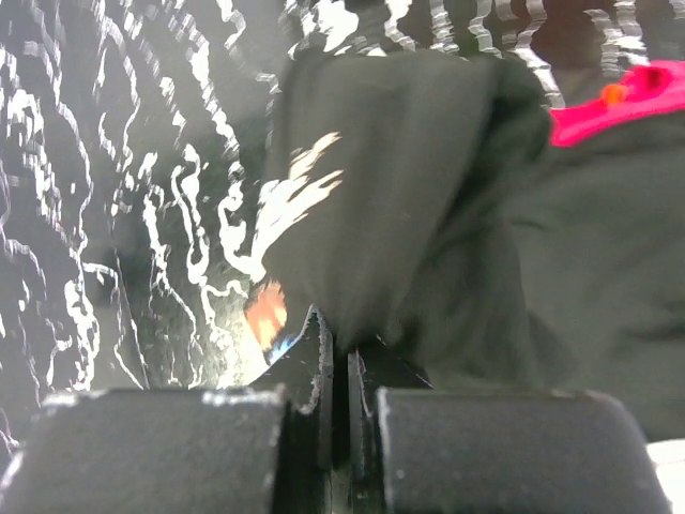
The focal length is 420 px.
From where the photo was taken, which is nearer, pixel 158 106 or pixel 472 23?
pixel 472 23

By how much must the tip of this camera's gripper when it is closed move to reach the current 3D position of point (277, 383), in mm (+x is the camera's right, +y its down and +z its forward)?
(-12, 4, -67)

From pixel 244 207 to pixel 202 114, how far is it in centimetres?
9.2

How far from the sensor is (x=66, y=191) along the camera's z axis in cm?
39.4

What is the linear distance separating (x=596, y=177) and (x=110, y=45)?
1.372 feet

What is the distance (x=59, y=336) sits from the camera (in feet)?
1.302

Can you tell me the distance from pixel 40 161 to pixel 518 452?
0.492 metres

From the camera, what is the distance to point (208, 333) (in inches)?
14.60

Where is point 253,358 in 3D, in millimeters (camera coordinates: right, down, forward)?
(-81, 84, 364)

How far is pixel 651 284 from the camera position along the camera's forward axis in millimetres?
215

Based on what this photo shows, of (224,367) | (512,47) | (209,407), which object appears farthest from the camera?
(224,367)

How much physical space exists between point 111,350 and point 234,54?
29.2cm

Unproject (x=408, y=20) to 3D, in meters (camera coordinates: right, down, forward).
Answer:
(0.050, -0.196, 0.339)

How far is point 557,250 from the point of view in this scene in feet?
0.722

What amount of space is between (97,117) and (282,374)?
404 millimetres

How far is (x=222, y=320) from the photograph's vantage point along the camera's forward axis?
1.209ft

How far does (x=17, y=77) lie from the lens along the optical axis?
1.318 feet

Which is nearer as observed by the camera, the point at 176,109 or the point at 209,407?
the point at 209,407

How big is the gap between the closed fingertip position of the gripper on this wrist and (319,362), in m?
0.055

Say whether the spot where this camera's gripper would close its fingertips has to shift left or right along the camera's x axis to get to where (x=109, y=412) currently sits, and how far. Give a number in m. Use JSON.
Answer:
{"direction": "left", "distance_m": 0.017}

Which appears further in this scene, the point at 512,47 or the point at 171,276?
the point at 171,276

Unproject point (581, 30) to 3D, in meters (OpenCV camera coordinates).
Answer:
(0.180, -0.177, 0.317)

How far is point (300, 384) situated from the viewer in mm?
80

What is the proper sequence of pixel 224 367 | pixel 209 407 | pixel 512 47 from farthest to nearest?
pixel 224 367
pixel 512 47
pixel 209 407

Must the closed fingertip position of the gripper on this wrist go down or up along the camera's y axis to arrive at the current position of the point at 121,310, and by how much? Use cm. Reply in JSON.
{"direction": "down", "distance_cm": 2.5}

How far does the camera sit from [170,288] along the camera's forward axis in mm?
377
